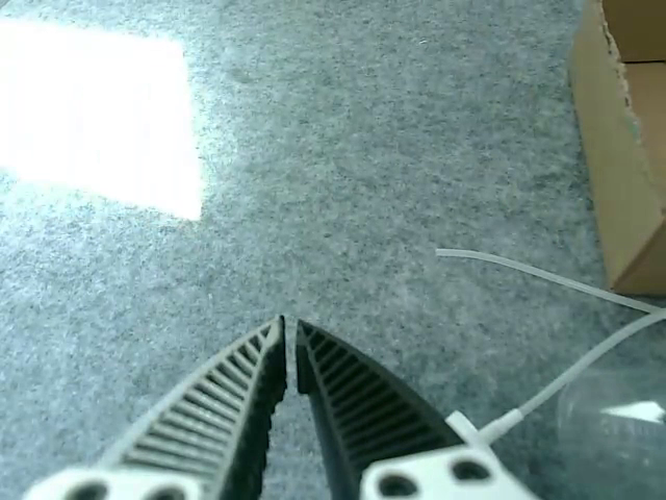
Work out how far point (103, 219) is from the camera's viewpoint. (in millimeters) ~224 mm.
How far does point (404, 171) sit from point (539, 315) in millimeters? ~85 mm.
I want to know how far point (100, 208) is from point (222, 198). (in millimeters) ~60 mm.
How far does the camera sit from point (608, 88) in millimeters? ~181 mm.
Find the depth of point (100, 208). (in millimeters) ~227 mm.
